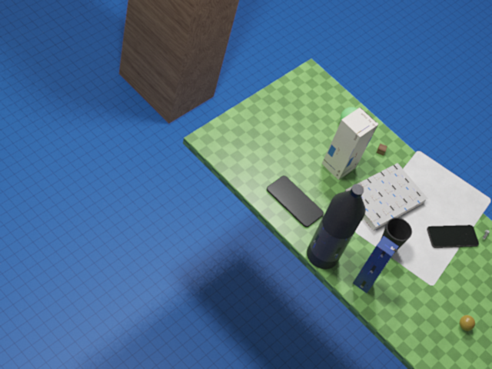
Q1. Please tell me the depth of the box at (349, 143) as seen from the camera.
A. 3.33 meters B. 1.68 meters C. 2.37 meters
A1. C

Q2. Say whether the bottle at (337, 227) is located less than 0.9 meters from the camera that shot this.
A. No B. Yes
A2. A

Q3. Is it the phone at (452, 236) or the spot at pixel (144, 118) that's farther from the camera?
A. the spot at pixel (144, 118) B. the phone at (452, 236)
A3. A

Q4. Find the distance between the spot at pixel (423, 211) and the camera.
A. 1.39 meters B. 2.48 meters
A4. B

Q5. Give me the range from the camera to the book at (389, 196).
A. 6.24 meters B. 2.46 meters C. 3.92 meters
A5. B

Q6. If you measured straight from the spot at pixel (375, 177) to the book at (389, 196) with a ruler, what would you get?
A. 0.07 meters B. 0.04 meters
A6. A

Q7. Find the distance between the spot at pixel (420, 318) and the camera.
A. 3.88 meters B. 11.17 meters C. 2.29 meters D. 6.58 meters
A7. C

